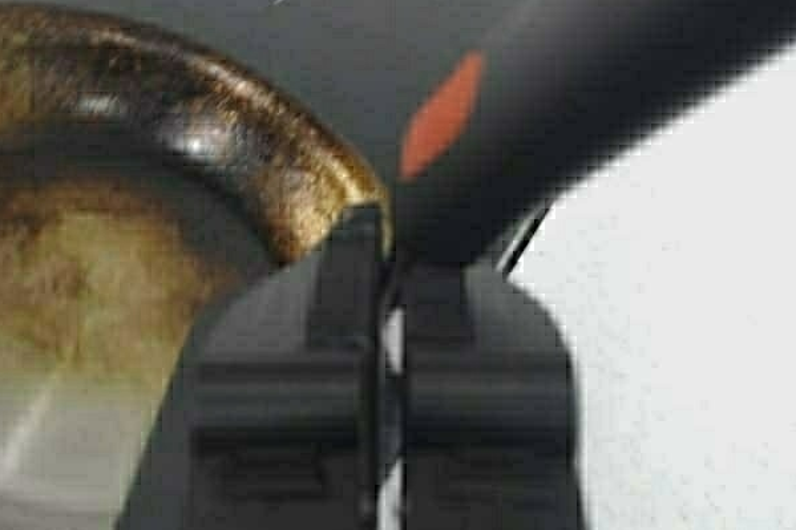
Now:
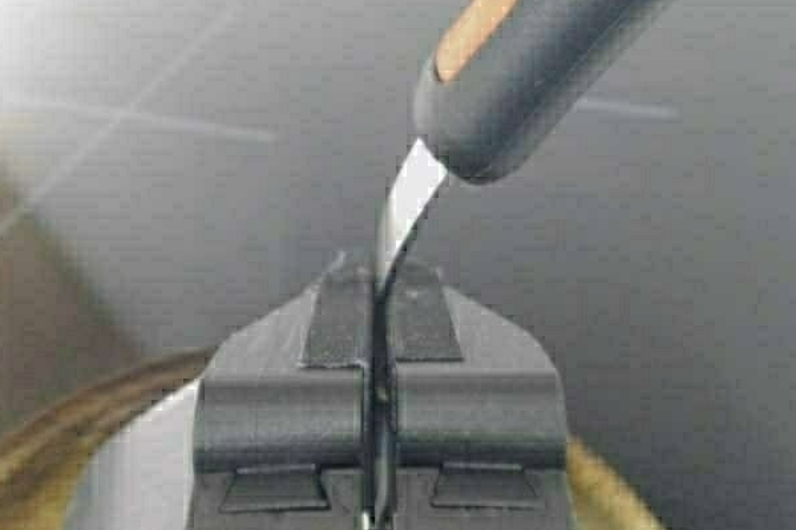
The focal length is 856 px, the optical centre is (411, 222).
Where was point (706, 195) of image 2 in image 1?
[439, 53]
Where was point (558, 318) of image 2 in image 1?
[310, 100]
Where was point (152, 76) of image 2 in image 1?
out of view
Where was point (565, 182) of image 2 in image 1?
[338, 19]
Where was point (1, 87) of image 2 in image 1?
out of view
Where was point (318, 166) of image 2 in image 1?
out of view
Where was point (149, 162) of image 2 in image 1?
out of view
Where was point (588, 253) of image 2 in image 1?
[343, 66]
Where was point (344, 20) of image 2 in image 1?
out of view
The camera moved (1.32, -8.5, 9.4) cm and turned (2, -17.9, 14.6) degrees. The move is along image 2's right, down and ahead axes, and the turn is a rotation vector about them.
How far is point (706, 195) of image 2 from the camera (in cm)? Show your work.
Match in image 1: (439, 53)
Lens distortion: small
With the camera's turn undone = (439, 53) rotated by (-2, 17.9, -14.6) degrees = (671, 39)
Disparity in y = 39 − 195 = -156 px
Pixels from centre = 39 − 222 = -183 px
Depth = (focal length × move down − pixels from centre × move ahead) / disparity = (856 × (-8.5) − (-183) × 9.4) / (-156) = (-7276 − (-1720.2)) / (-156) = -5555.8 / (-156) = 35.6 cm
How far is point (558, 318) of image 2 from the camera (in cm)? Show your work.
Match in image 1: (310, 100)
Lens distortion: small
With the camera's turn undone = (310, 100) rotated by (-2, 17.9, -14.6) degrees = (553, 125)
Disparity in y = 125 − 318 = -193 px
Pixels from centre = 125 − 222 = -97 px
Depth = (focal length × move down − pixels from centre × move ahead) / disparity = (856 × (-8.5) − (-97) × 9.4) / (-193) = (-7276 − (-911.8)) / (-193) = -6364.2 / (-193) = 33.0 cm
